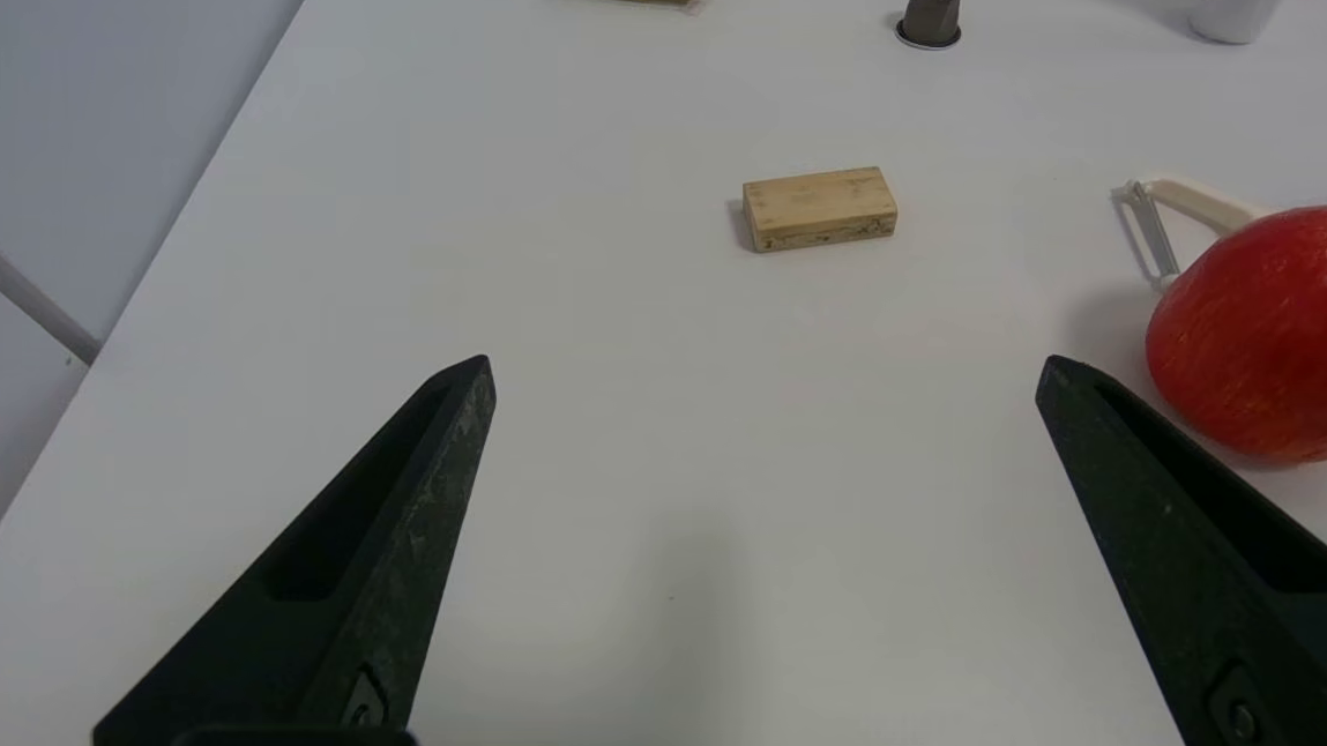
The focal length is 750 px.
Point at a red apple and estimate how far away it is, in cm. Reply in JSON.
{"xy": [1298, 321], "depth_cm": 21.0}
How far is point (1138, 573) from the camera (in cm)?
9.5
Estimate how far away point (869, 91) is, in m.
0.378
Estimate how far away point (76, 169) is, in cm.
28.2
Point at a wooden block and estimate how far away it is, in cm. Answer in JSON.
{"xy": [821, 208], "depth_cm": 30.7}
